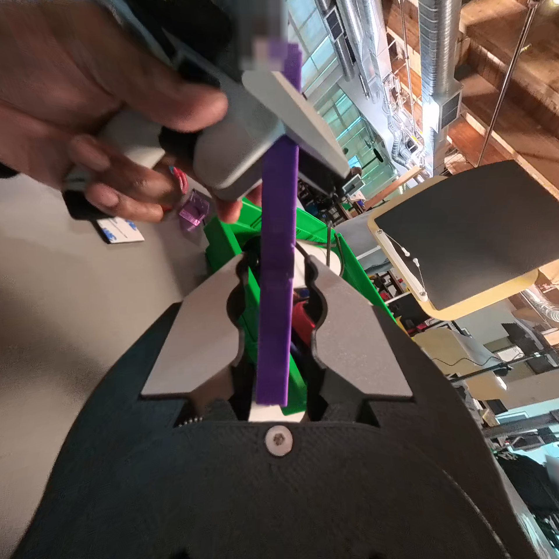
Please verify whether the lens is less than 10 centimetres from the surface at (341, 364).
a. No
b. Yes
b
